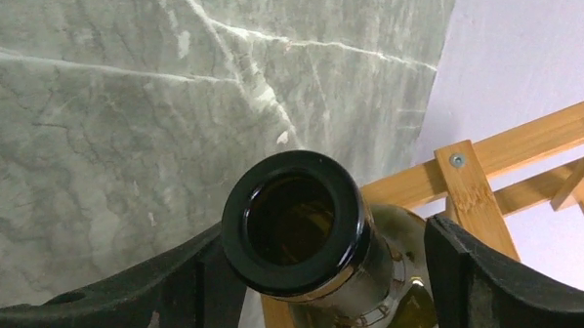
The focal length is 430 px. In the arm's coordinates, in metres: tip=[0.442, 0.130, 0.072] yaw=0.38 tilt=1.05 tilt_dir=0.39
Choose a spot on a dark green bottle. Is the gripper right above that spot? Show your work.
Dark green bottle: pixel (325, 251)
Spot straight below the gripper: (201, 152)
Offset right in the image ≈ -0.037 m (measured parallel to the ground, though from here the point appears right of the landing spot)
Offset up in the image ≈ 0.055 m (measured parallel to the ground, though from here the point appears below the landing spot)
Image right, in the arm's axes = (cos(yaw), sin(yaw)) = (cos(0.38), sin(0.38)) = (0.929, 0.371)
Image up, in the arm's axes = (-sin(yaw), cos(yaw)) = (-0.371, 0.929)
Move = offset right × image right + offset up × image up = -0.037 × (0.929, 0.371) + 0.055 × (-0.371, 0.929) = (-0.055, 0.037) m
Target = tip + move = (0.442, 0.130) + (-0.055, 0.037) = (0.387, 0.167) m
Length of the move = √((-0.055)² + 0.037²) = 0.066 m
Lined up (within 0.02 m)? 0.066 ≥ 0.02, so no
